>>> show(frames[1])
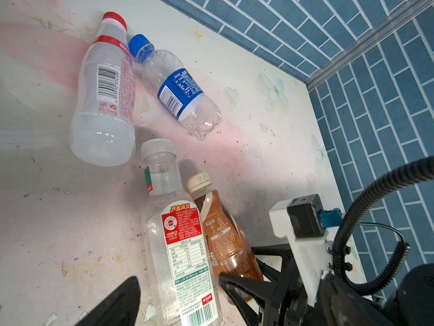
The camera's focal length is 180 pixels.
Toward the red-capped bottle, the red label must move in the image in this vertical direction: up.
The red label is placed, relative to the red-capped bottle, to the right in this shot.
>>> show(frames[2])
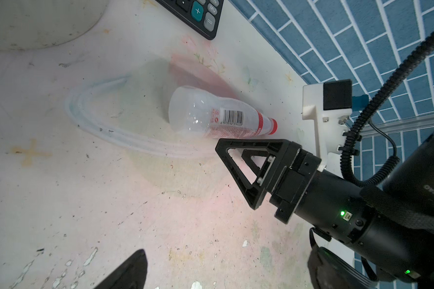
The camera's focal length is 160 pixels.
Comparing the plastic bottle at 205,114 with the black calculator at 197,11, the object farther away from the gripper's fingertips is the black calculator.
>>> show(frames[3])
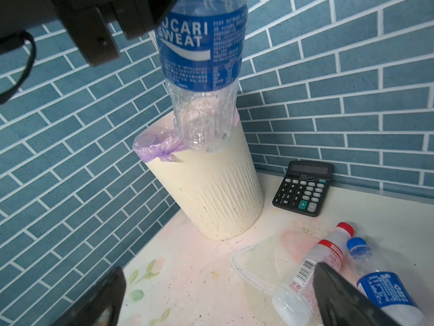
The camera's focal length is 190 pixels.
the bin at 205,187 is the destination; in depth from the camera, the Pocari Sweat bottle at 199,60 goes farther
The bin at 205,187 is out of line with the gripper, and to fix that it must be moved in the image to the right.
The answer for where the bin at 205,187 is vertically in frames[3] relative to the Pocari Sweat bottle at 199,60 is down.
